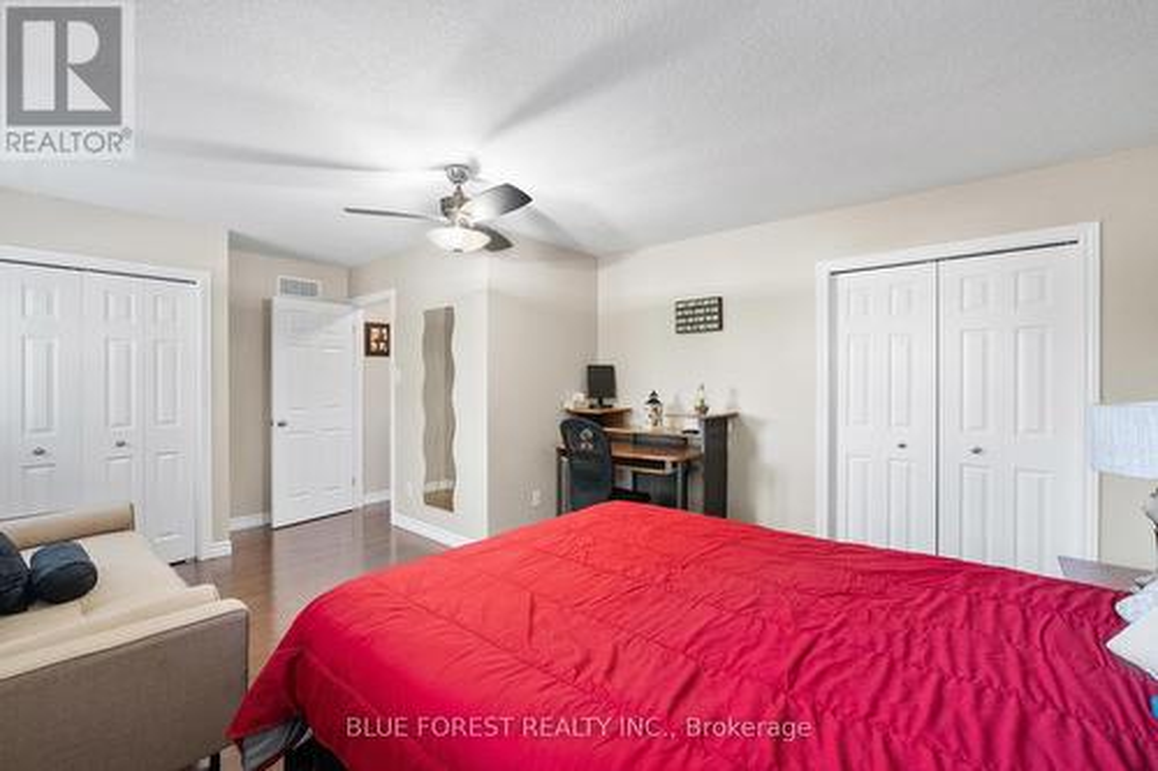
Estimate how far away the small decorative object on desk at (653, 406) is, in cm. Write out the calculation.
Endpoints: (652, 390), (656, 427)
Real size ≈ 30.8 cm
Apparent size = √((656 - 652)² + (427 - 390)²) = 37 px
Focal length ≈ 510 px
Depth = focal length × real size / apparent size = 510 × 30.8 / 37 = 424.5 cm
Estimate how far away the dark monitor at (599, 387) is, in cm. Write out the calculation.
Endpoints: (601, 363), (601, 406)
Real size ≈ 37.2 cm
Apparent size = 406 - 363 = 43 px
Depth = focal length × real size / apparent size = 510 × 37.2 / 43 = 441.2 cm
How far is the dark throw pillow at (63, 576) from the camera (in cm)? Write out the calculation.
Endpoints: (29, 572), (97, 572)
Real size ≈ 25.1 cm
Apparent size = 97 - 29 = 68 px
Depth = focal length × real size / apparent size = 510 × 25.1 / 68 = 188.2 cm
